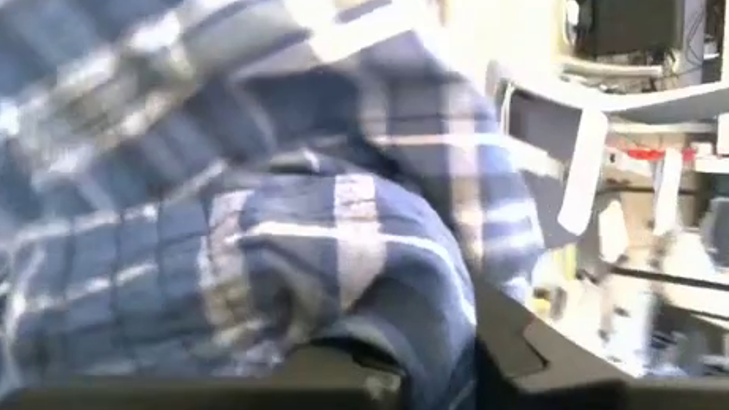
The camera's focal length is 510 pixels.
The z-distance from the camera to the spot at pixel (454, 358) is seventy-three millimetres.
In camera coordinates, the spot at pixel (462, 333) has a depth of seventy-four millimetres.
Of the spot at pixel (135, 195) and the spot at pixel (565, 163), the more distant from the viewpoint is the spot at pixel (565, 163).
